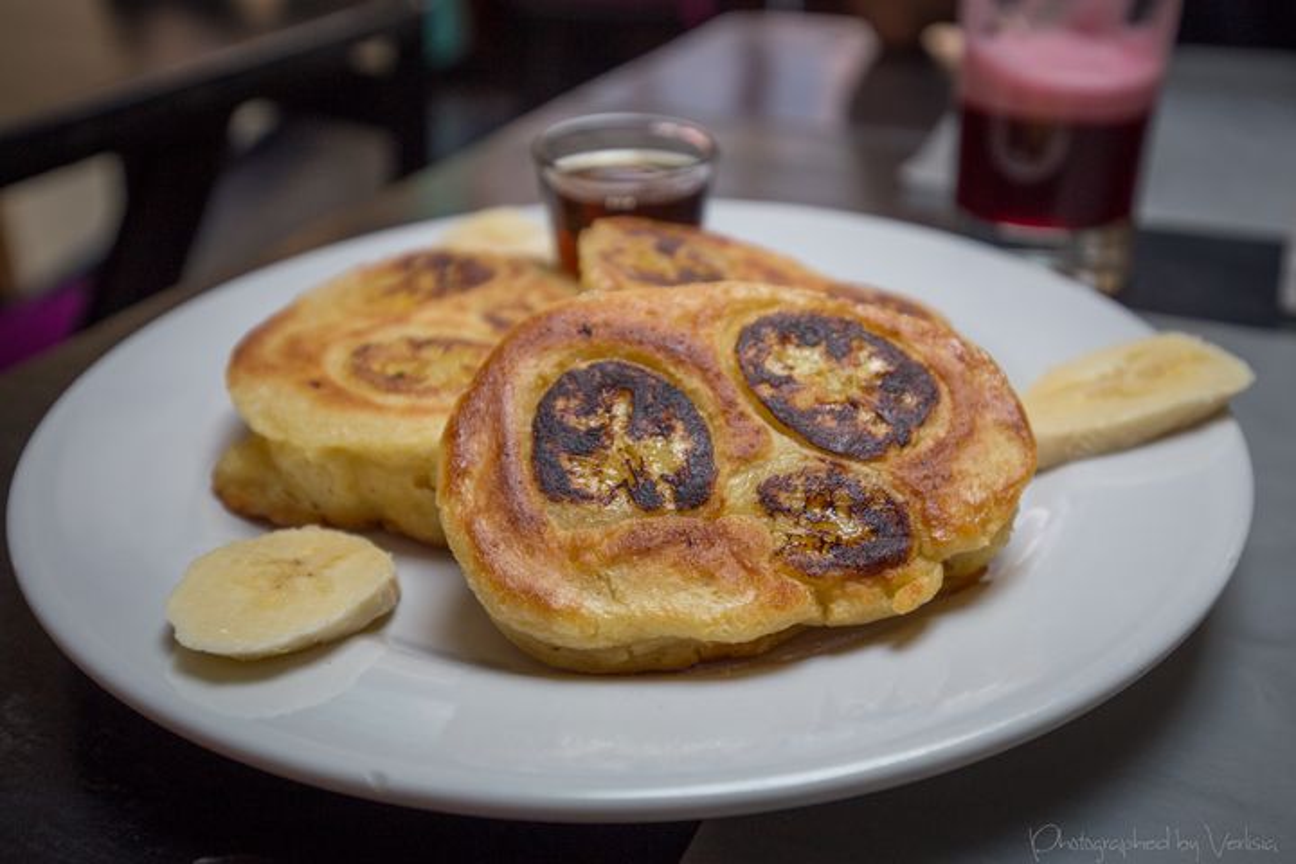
[request] At what distance from the camera does the pink drink in glass appear? (in cm) Just the number.
[reply] 58.4
[request] How much distance separates the camera from the spot at pixel (x=582, y=562)? (in cm) Just the number.
[reply] 39.9
[request] Is the spot at pixel (x=2, y=690) more than 50 centimetres from where the picture was taken?
[reply] No.
[request] What distance is the spot at pixel (x=1291, y=366) from the camera at? (in cm) Just the number.
[reply] 54.0
[request] Is the gap between the camera and the golden brown pancake @ (x=724, y=472) smaller than 100 centimetres?
[reply] Yes.
[request] For my depth test, please say which of the fresh banana slice @ (x=281, y=593) and the glass cup of syrup @ (x=621, y=173) is the farther object.
[reply] glass cup of syrup
[request] The spot at pixel (x=996, y=598) is how far from the camera? (in cm) Just the number.
[reply] 41.1
